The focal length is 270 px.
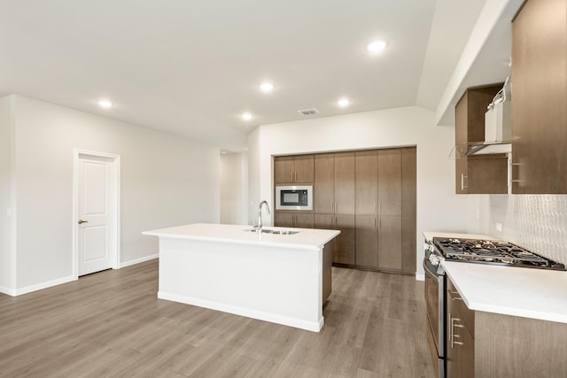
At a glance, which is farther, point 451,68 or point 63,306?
point 63,306

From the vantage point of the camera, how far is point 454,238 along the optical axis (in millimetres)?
2812

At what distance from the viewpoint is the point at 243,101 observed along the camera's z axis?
12.7 feet

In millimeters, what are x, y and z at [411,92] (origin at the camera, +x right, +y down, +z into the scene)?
(1689, -1274, 3561)

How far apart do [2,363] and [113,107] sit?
129 inches

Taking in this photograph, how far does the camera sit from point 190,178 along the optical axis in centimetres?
636

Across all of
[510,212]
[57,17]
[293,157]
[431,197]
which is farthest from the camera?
[293,157]

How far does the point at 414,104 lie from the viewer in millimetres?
4047

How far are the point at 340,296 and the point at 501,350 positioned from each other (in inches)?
99.8

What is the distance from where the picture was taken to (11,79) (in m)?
3.07

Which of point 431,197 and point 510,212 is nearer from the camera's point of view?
point 510,212

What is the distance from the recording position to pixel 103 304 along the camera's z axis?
3.29 m

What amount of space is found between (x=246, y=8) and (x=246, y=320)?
2.87 metres

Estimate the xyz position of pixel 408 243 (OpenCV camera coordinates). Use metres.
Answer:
(2.03, 0.88, 4.38)

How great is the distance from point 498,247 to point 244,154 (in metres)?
7.28

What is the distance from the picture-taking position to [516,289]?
1.33m

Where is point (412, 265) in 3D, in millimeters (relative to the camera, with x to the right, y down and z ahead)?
(2081, 1230, 4355)

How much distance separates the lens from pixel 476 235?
3.04 meters

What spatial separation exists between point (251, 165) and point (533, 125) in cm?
481

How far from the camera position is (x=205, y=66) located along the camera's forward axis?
9.10ft

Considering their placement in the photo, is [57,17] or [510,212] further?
[510,212]

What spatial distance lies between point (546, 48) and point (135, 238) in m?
5.81

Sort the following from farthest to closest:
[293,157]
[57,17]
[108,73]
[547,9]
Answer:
[293,157] → [108,73] → [57,17] → [547,9]
